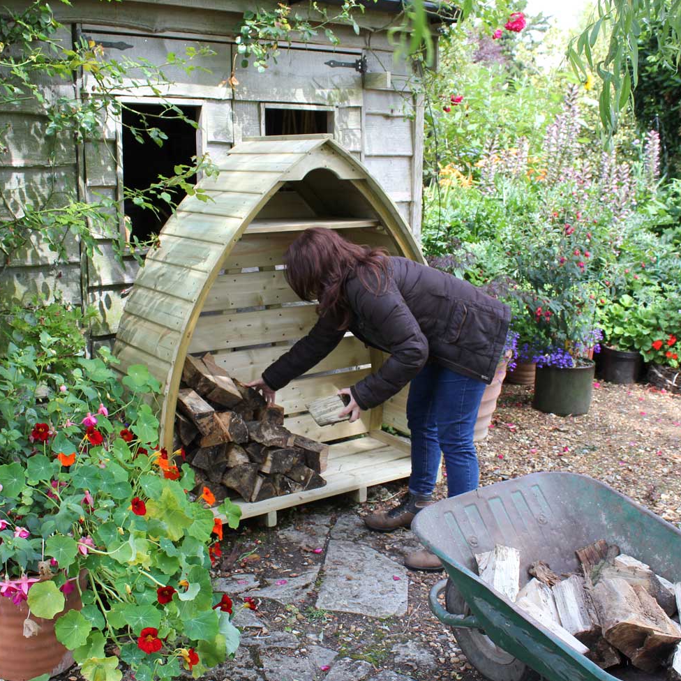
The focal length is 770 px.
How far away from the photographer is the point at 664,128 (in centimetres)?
973

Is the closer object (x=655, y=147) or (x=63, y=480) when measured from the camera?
(x=63, y=480)

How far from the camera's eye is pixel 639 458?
523 centimetres

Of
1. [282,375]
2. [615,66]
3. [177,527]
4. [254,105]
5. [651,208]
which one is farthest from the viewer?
[651,208]

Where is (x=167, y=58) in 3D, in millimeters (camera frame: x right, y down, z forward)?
(-857, -1396, 3798)

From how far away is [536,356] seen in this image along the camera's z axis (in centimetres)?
590

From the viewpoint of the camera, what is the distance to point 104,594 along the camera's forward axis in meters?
2.90

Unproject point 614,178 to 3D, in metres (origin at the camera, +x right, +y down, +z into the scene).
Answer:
(2.65, -1.57, 7.43)

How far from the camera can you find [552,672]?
2.09 meters

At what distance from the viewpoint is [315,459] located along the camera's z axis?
4.04 meters

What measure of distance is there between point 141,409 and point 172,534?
2.16ft

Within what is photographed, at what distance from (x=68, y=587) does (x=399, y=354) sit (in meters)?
1.51

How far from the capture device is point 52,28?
12.2 ft

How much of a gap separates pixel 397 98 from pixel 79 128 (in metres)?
2.17

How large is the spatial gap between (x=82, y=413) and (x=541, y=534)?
1820 mm

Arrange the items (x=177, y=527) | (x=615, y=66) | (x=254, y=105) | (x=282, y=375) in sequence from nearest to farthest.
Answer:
(x=615, y=66)
(x=177, y=527)
(x=282, y=375)
(x=254, y=105)

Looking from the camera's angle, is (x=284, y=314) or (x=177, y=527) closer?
(x=177, y=527)

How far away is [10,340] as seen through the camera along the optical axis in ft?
11.5

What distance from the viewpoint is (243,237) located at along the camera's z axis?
4.31 m

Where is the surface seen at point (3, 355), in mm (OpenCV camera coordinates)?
(-1573, 70, 3576)

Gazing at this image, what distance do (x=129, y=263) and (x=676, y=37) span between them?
287 cm

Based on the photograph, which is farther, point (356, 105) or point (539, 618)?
point (356, 105)

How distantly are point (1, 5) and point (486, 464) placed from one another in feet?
12.4
